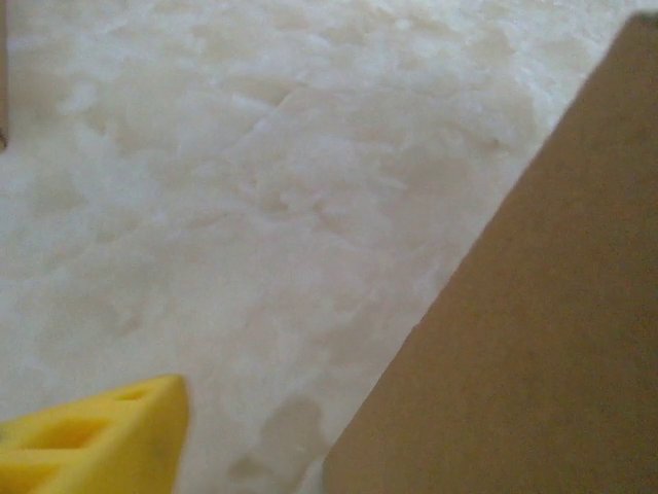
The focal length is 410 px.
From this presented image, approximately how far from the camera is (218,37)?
0.263 metres

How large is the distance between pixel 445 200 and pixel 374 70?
11.2 cm

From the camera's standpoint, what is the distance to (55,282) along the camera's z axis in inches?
6.41

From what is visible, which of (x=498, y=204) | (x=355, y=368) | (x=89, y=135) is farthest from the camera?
(x=498, y=204)

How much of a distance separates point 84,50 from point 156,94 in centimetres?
5.4

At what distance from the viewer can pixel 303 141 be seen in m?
0.229

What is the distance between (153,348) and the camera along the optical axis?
0.515 feet

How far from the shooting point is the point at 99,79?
0.225 meters

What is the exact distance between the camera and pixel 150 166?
0.201m

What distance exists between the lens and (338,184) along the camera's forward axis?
0.218 m

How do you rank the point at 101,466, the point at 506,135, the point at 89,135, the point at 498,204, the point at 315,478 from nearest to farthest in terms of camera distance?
the point at 101,466, the point at 315,478, the point at 89,135, the point at 498,204, the point at 506,135

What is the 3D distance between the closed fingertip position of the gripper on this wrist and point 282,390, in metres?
0.070

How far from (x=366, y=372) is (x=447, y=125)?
6.83 inches

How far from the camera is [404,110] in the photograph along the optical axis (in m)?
0.261

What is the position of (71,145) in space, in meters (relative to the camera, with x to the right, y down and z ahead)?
(-0.124, -0.052, 0.198)

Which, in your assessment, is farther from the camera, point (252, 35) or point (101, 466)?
point (252, 35)

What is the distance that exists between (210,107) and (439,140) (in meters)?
0.139

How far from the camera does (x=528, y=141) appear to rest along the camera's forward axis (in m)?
0.269

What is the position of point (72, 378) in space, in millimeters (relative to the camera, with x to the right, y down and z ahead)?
(-91, 47, 146)

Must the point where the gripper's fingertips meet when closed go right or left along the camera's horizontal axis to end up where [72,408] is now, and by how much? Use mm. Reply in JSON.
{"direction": "left", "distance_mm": 47}

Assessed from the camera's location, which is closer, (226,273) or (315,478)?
(315,478)

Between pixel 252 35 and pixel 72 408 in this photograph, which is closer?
pixel 72 408

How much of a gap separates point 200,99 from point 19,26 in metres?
0.116

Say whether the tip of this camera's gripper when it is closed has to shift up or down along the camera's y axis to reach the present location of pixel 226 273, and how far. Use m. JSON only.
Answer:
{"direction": "up", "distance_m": 0.024}

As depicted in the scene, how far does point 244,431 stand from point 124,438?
0.288 ft

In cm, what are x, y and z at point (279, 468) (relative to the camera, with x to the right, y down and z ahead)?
(-1.5, 7.8, 14.4)

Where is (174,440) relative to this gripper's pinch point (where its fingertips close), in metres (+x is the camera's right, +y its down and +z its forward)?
(-0.033, 0.008, -0.005)
